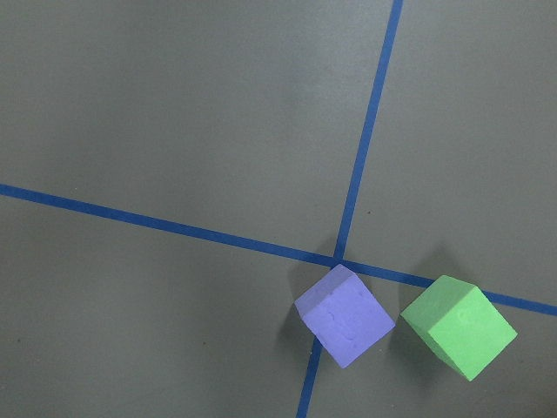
nearer the camera, the spot at 499,231 or the purple cube near 345,313 = the purple cube near 345,313
the spot at 90,225 depth (from camera) = 0.380 meters
distance camera to the spot at 74,303 = 0.379 meters
